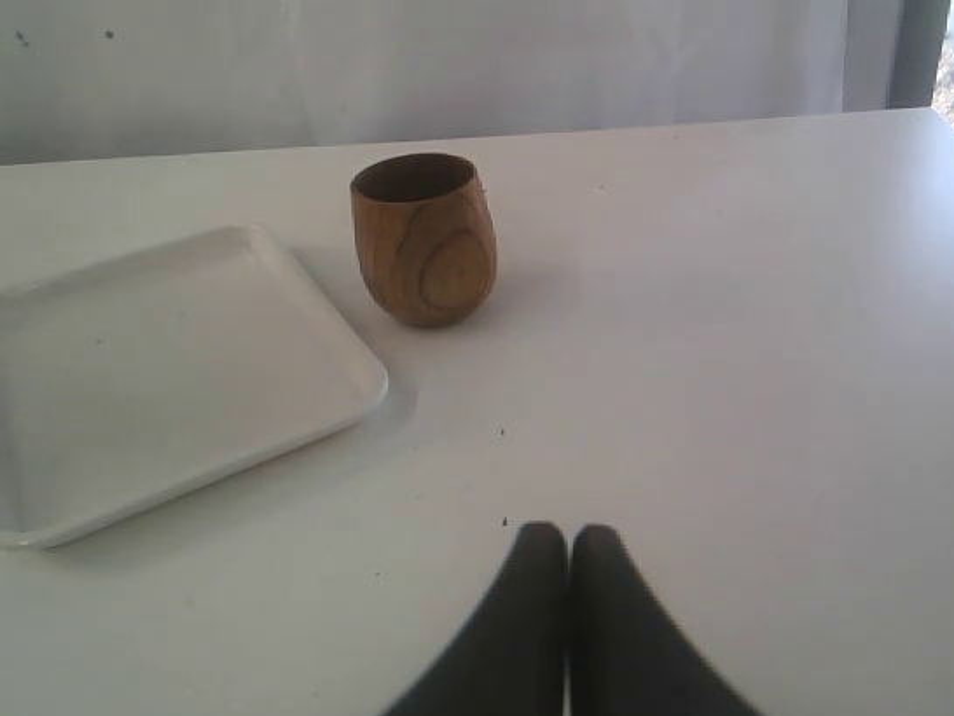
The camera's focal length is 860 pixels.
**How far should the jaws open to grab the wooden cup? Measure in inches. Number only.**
3.1

